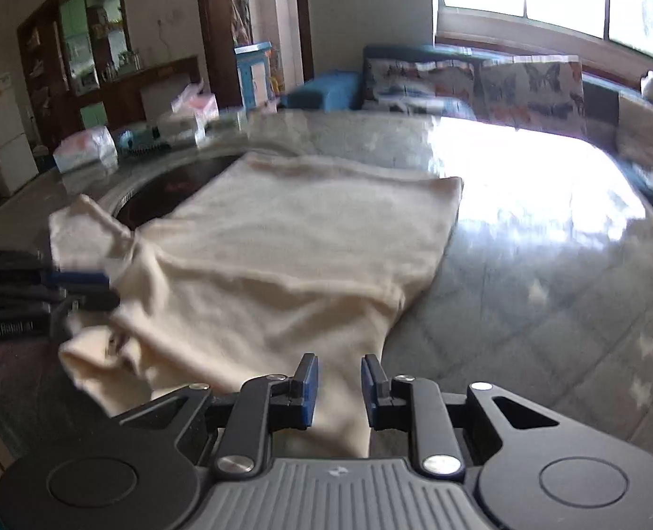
| range to the point at (103, 374) | 7 in |
| the point at (70, 399) observed depth | 7 in |
| distance the point at (615, 185) to the point at (310, 257) | 18 in |
